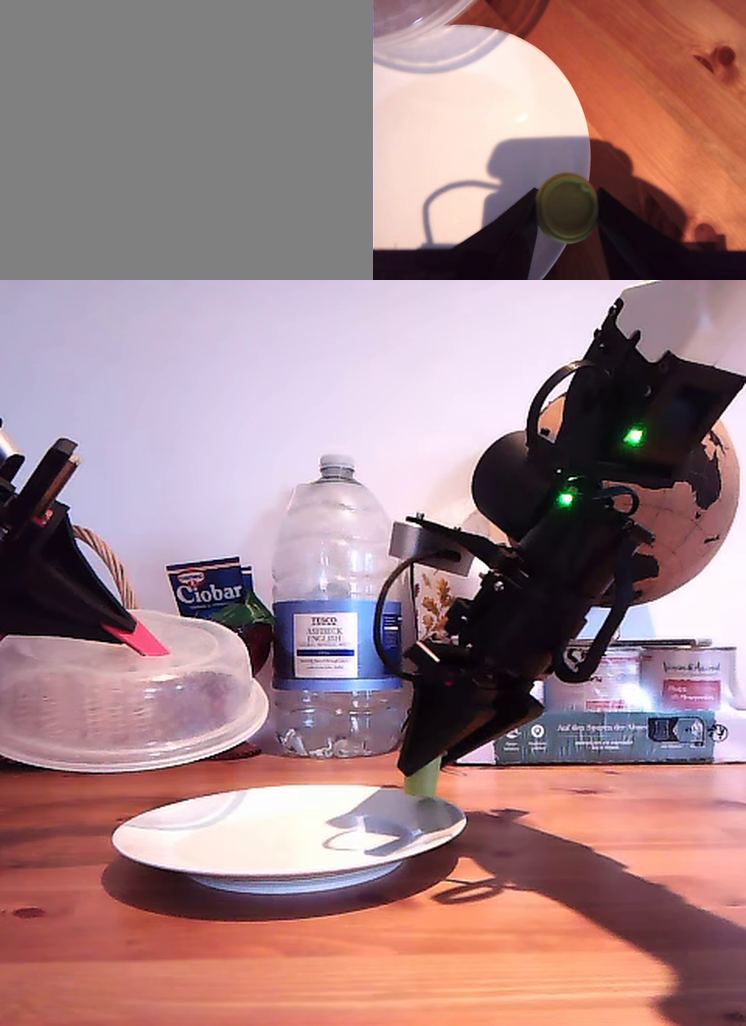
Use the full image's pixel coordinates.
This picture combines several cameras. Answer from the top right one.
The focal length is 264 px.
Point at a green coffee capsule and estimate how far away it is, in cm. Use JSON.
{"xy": [567, 207], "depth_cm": 11.6}
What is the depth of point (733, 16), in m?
0.21
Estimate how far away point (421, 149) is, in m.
0.18
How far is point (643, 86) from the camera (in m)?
0.19
